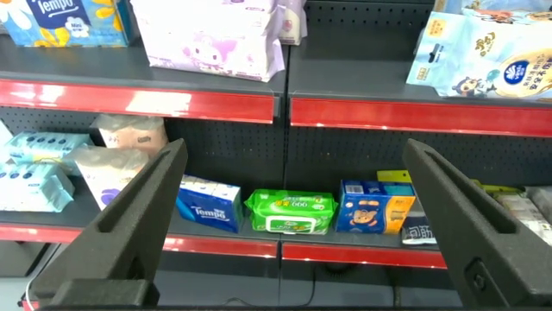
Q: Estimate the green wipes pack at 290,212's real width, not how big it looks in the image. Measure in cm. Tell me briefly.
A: It's about 9.8cm across.
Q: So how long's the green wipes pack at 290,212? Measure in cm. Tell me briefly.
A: Somewhere around 17.9cm.
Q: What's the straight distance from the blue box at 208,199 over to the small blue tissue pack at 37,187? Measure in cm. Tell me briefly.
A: About 40.8cm.
